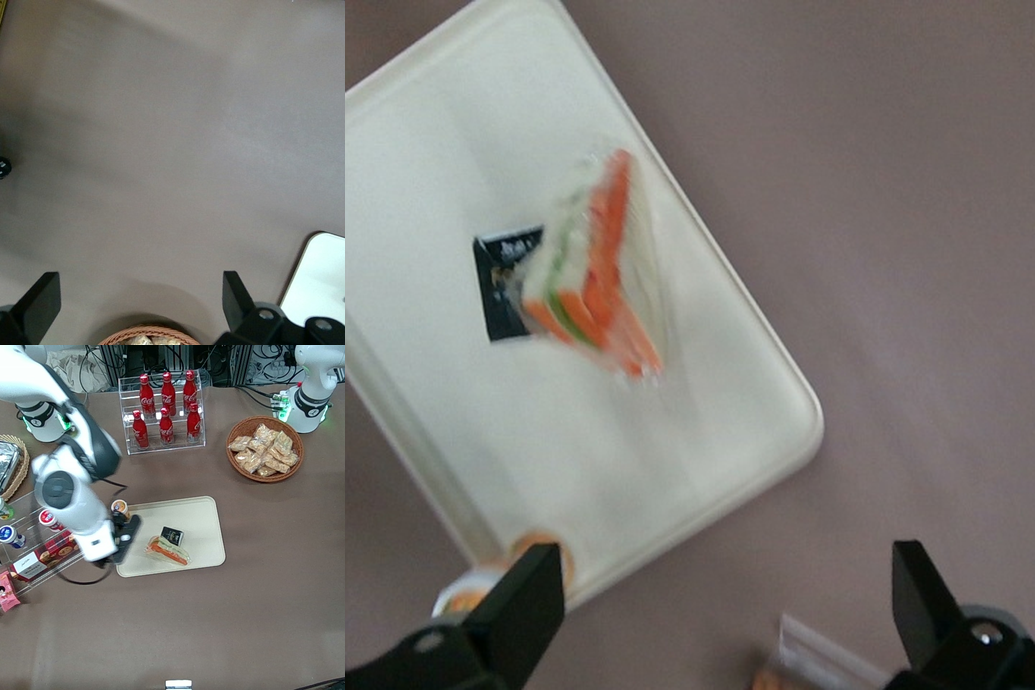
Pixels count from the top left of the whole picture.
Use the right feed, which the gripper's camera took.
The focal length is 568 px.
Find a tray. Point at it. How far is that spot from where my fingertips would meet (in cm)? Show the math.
Where the fingertips would meet: at (732, 547), depth ≈ 15.5 cm
Tray: at (423, 190), depth ≈ 39.6 cm
Ahead = object depth - fingertip depth = 39.6 - 15.5 = 24.1 cm
Right of the fingertips ≈ -23.4 cm
Down from the fingertips ≈ -16.9 cm
Straight-line distance = √(ahead² + right² + down²) = √(24.1² + (-23.4)² + (-16.9)²) = 37.6 cm
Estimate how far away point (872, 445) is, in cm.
39.4
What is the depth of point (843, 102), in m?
0.385
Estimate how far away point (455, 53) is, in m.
0.392
